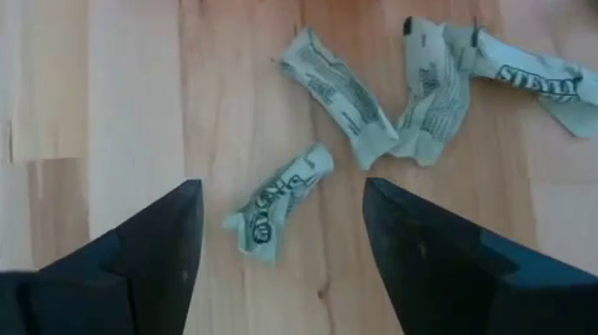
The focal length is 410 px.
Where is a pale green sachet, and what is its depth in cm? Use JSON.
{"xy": [256, 222], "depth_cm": 15.5}
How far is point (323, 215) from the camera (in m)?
0.159
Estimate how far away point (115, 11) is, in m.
0.187
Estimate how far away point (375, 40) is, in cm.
16.5
